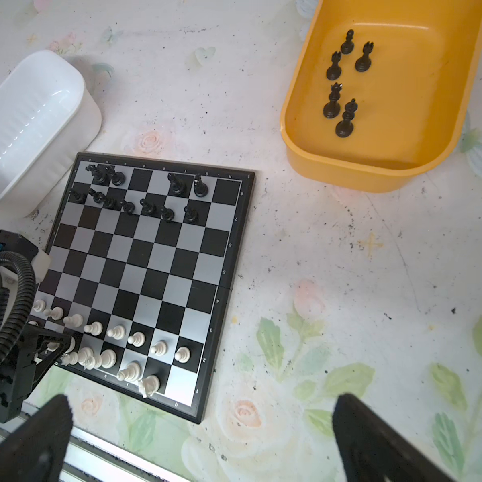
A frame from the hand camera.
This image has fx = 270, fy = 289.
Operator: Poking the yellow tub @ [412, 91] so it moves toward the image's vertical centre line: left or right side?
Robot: right
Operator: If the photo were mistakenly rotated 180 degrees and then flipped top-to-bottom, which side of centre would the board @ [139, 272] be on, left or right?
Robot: right
